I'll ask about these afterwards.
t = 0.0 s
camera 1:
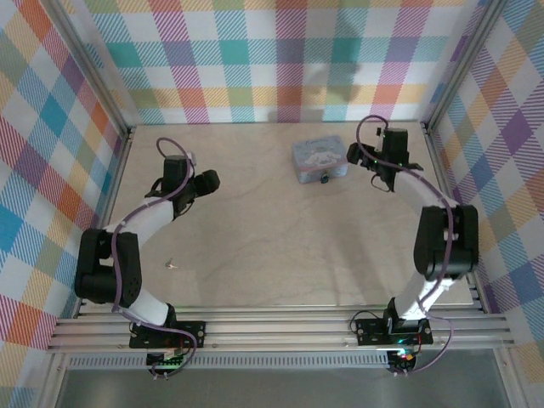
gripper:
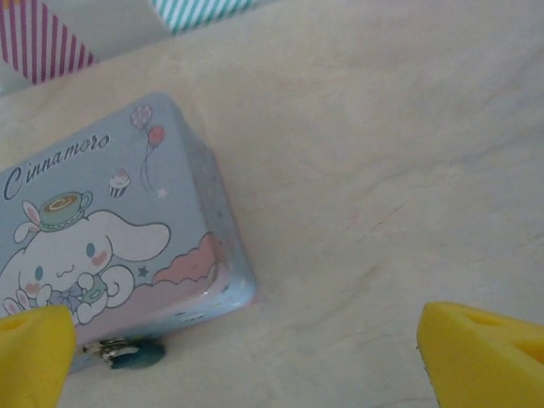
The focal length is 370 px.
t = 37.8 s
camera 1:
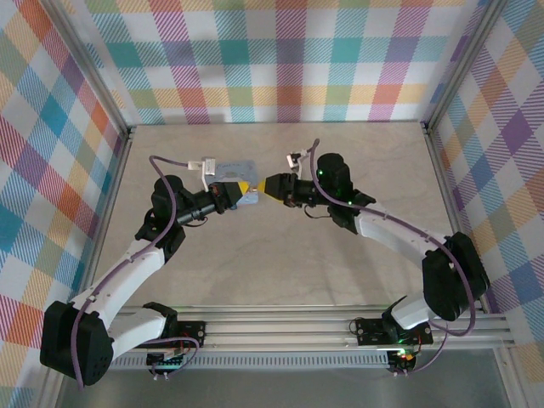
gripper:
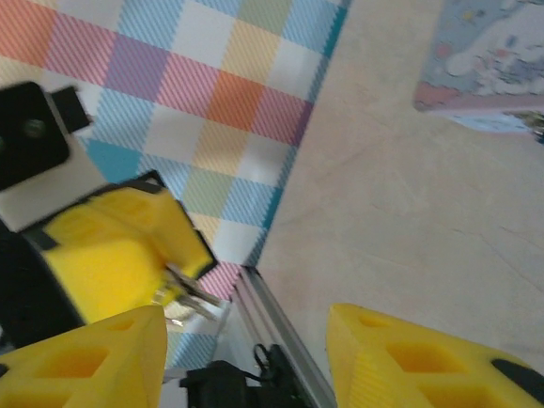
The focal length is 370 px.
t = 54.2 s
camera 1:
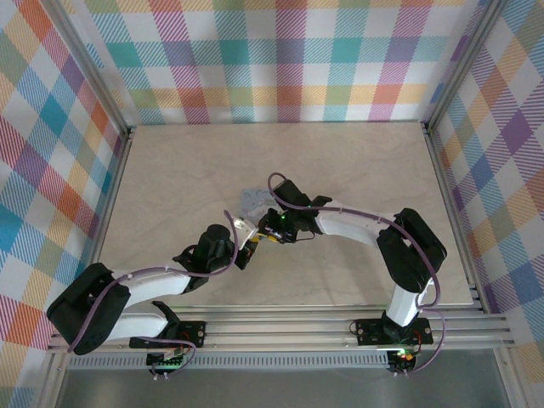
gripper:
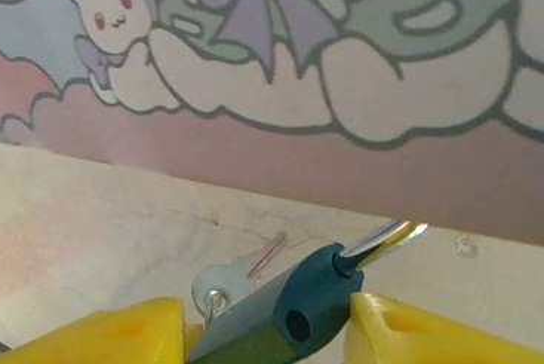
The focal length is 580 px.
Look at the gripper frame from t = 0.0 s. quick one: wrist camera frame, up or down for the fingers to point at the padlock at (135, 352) I'd say down.
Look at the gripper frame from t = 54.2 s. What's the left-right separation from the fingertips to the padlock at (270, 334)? Something like 0.1 cm right.
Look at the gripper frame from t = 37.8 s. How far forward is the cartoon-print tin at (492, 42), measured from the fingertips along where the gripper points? 20.2 cm in the pointing direction.
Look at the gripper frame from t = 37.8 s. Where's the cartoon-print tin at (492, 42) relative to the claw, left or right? That's right.
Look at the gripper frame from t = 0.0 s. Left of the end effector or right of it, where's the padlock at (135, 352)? Left.
